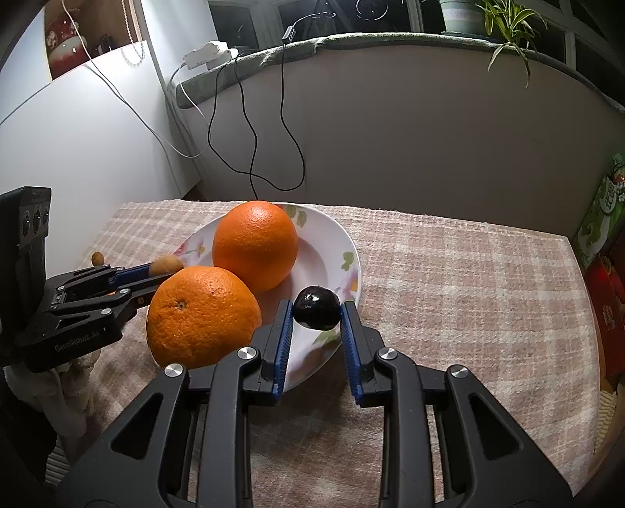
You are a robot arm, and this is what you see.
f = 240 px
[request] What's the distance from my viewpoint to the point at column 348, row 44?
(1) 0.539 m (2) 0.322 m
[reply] 2
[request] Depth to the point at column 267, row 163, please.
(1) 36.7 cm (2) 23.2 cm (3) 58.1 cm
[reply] 3
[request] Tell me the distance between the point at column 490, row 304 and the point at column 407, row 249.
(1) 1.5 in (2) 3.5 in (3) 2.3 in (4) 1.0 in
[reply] 2
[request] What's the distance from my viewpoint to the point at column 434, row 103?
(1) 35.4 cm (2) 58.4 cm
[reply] 1
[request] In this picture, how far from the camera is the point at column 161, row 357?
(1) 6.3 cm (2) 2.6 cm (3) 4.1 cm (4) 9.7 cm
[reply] 4
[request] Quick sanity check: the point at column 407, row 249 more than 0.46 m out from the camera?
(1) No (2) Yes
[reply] 1
